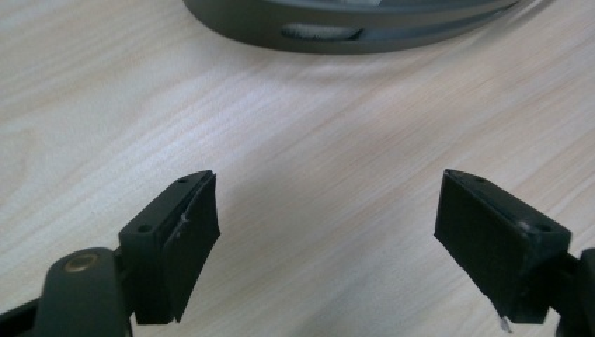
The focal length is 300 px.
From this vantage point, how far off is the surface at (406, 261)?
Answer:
6.0 in
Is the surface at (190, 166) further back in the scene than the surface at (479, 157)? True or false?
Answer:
False
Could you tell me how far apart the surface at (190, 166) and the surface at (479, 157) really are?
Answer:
5.8 in
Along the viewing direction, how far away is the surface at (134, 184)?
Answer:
5.2 in
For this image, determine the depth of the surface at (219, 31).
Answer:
5.4 in
